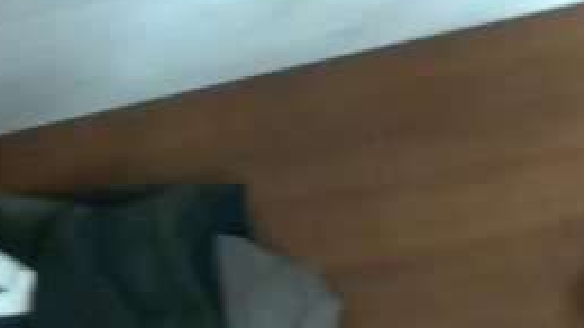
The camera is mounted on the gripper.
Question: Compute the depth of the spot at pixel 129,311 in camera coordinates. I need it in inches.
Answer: Roughly 13.6 in.

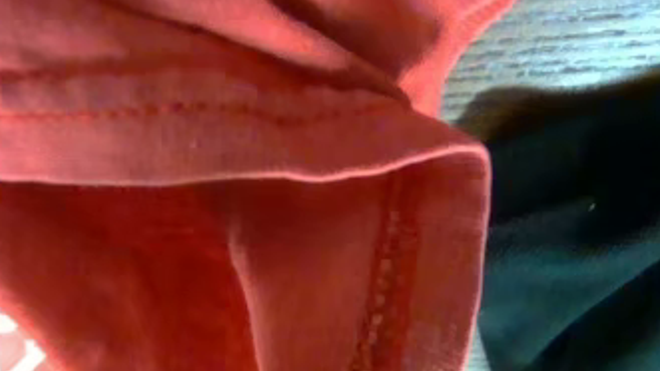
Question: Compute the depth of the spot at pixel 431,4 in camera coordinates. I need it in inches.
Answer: Roughly 4.0 in.

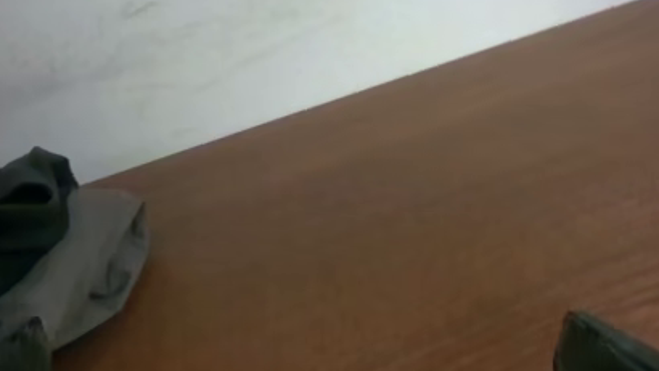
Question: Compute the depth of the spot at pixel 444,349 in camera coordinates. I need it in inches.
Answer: Roughly 12.0 in.

